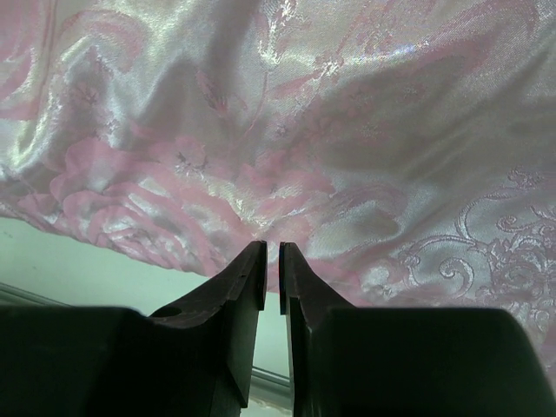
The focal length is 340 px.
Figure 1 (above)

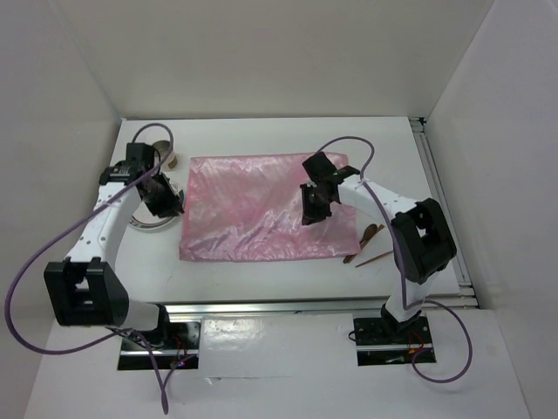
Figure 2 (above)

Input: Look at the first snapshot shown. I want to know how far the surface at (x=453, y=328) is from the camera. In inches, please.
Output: approx. 1.3 in
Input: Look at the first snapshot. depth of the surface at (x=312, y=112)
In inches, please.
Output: approx. 6.0 in
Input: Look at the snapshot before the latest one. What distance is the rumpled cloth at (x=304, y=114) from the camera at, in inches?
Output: approx. 6.1 in
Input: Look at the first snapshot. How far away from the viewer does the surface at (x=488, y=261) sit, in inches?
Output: approx. 7.1 in
